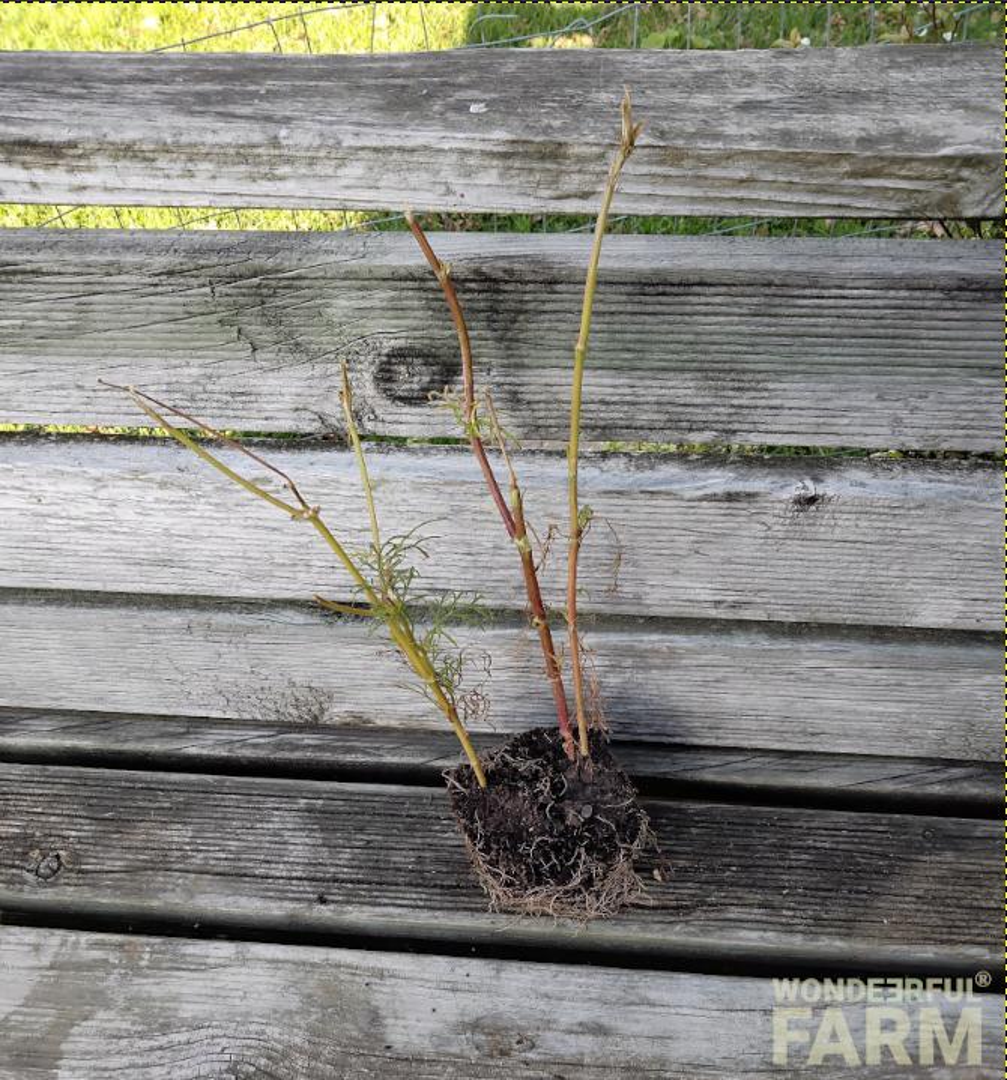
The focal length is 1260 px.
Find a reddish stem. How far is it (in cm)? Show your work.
Location: (492, 482)
Edge pixels: (406, 212), (573, 757)
Size in pixels = sqrt((573 - 406)^2 + (757 - 212)^2) = 570 px
Physical size: about 21.3 cm
Depth = focal length * physical size / size in pixels = 1260 * 21.3 / 570 = 47.1 cm
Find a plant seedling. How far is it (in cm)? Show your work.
Location: (544, 775)
Edge pixels: (556, 914), (622, 102)
Size in pixels = sqrt((622 - 556)^2 + (914 - 102)^2) = 815 px
Physical size: about 36.6 cm
Depth = focal length * physical size / size in pixels = 1260 * 36.6 / 815 = 56.6 cm
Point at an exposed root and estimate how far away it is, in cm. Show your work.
Location: (552, 828)
Edge pixels: (460, 765), (639, 895)
Size in pixels = sqrt((639 - 460)^2 + (895 - 765)^2) = 221 px
Physical size: about 10.0 cm
Depth = focal length * physical size / size in pixels = 1260 * 10.0 / 221 = 57.0 cm
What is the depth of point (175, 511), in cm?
58.1
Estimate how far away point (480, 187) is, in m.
0.494
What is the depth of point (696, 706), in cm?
63.8
